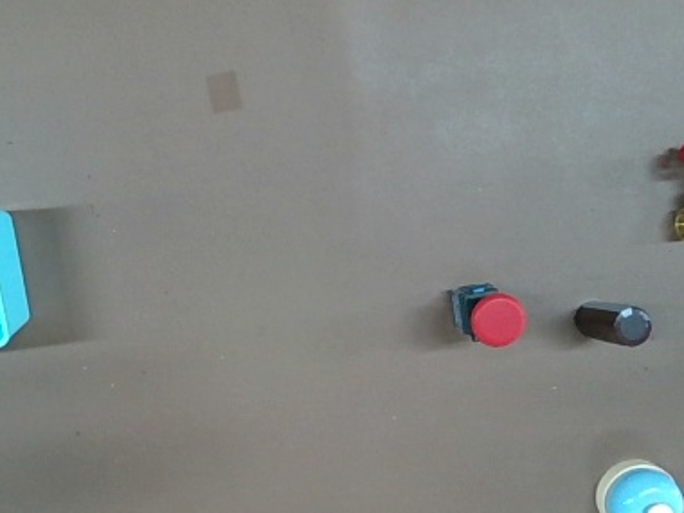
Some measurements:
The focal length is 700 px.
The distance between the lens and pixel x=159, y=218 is 22 in.
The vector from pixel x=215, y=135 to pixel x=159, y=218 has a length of 3 in.
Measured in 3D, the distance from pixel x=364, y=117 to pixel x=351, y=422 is 10 in.
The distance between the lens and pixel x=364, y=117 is 22 in.
